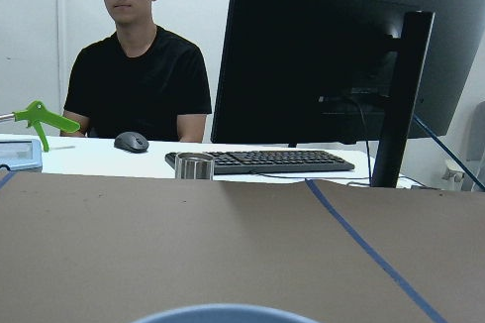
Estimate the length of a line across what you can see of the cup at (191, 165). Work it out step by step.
Real size ≈ 5.6 cm
Edge pixels: (174, 165), (213, 165)
Size in the image = 213 - 174 = 39 px
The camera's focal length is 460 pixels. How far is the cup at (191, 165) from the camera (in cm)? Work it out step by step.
Depth = focal length * real size / size in the image = 460 * 5.6 / 39 = 66.1 cm
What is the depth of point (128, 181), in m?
0.60
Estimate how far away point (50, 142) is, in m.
1.20
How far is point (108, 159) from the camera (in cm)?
108.1
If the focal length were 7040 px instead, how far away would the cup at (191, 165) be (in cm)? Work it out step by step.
Depth = focal length * real size / size in the image = 7040 * 5.6 / 39 = 1010.9 cm
